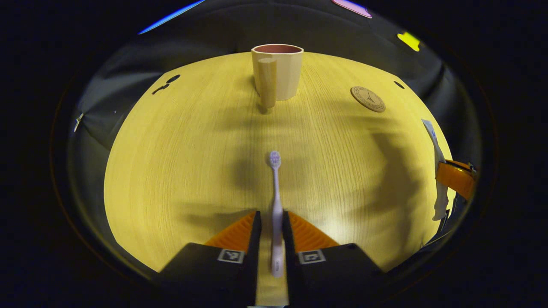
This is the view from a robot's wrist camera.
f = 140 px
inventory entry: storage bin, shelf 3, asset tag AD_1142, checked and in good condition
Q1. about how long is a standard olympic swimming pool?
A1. 50 metres

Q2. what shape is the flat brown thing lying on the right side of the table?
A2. it's round, like a disc.

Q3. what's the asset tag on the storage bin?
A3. the asset tag is AD_1142.

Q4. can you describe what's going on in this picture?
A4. a gripper with black and orange fingers is reaching over a yellowish wooden table, with a toothbrush between its fingers. a pale cup sits at the far side and a flat brown disc lies to the right. the view is a wide fisheye one with dark edges.

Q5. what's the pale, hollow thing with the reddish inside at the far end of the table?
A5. a cup or mug

Q6. how far apart the spot at pixel column 283, row 59 and the toothbrush located at column 276, row 205
I need it in inches. Roughly is fine.
A6. 8

Q7. Who is nearer to the camera, the spot at pixel column 329, row 122 or the toothbrush located at column 276, row 205?
A7. toothbrush located at column 276, row 205

